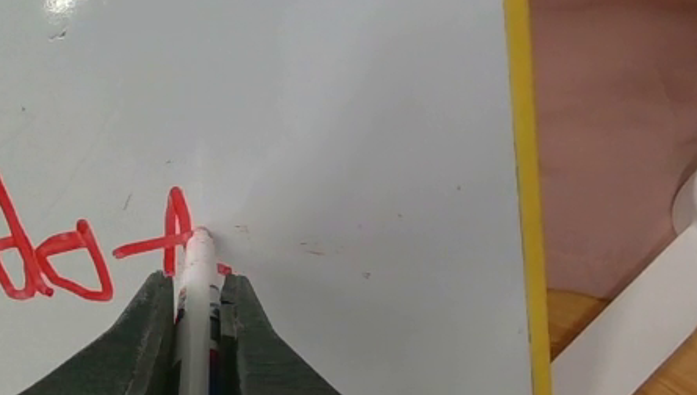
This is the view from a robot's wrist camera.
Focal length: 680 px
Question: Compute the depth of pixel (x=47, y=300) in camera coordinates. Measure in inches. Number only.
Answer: 7.4

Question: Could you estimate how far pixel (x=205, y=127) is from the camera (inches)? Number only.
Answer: 6.9

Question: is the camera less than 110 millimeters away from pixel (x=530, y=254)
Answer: No.

